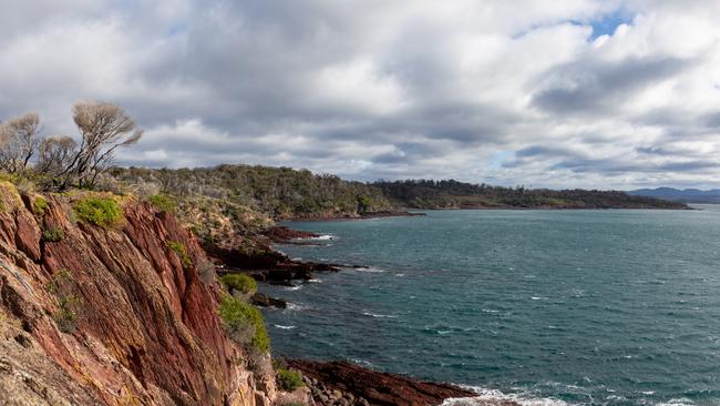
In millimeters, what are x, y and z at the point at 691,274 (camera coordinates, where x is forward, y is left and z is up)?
(78812, -54477, -11732)

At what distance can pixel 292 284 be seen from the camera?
68.6 m

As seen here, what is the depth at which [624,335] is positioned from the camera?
47.1 m

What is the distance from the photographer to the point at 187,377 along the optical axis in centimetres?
1864

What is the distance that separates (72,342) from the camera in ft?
46.1

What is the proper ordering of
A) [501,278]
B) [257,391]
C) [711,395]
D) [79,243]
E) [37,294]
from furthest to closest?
[501,278], [711,395], [257,391], [79,243], [37,294]

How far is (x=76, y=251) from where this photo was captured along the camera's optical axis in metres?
16.2

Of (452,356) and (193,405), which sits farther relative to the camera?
(452,356)

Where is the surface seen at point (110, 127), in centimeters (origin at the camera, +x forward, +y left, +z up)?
(2403, 1251, 380)

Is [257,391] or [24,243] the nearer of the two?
[24,243]

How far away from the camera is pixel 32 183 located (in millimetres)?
18000

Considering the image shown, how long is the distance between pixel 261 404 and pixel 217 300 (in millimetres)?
6143

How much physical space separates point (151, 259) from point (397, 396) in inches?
823

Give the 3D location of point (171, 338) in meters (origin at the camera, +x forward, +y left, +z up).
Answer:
(18.64, 7.34, -5.27)

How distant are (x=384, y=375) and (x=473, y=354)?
9.80m

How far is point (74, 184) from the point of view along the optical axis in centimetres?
2345

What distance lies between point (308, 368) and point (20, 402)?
29.6 metres

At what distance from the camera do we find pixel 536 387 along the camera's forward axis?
35406mm

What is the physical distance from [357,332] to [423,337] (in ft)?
21.4

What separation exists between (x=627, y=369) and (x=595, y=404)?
7.78 metres

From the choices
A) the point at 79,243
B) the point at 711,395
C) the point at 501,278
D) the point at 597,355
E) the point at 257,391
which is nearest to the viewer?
the point at 79,243

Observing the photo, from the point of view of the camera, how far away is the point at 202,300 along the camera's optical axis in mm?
21938

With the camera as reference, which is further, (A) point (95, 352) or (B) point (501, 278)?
(B) point (501, 278)
